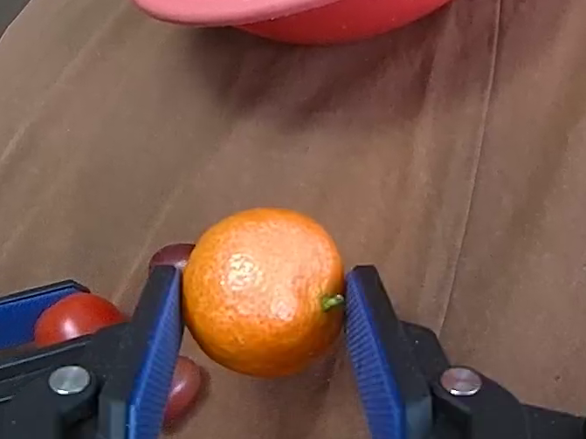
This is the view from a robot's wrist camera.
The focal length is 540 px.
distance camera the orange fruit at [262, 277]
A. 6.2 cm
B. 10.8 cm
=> B
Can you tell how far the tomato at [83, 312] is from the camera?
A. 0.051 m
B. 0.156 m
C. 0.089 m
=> B
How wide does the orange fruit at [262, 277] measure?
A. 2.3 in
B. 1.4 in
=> B
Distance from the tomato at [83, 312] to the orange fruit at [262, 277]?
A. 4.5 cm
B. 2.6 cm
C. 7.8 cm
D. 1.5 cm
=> C
